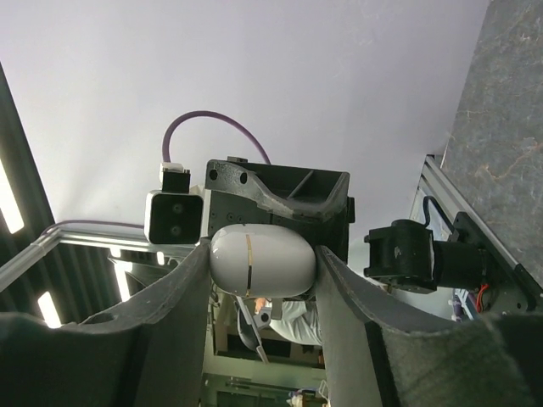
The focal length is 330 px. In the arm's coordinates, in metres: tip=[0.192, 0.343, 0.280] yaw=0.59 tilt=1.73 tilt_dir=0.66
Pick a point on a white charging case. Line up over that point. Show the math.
White charging case: at (255, 259)
Spot straight below the gripper: right of the image
Offset right in the image: about -0.011 m
Offset up in the image: about -0.012 m
Image right, in the arm's axes = (cos(yaw), sin(yaw)) = (cos(0.59), sin(0.59)) = (0.831, 0.556)
Image up, in the arm's axes = (-sin(yaw), cos(yaw)) = (-0.556, 0.831)
Move = offset right * image right + offset up * image up = -0.011 * (0.831, 0.556) + (-0.012) * (-0.556, 0.831) = (-0.002, -0.016) m
Goal = tip + move = (0.192, 0.343) + (-0.002, -0.016) = (0.190, 0.327) m
Length of the move = sqrt((-0.002)^2 + (-0.016)^2) = 0.016 m
Lined up before the move (within 0.02 m)? 0.016 < 0.02, so yes
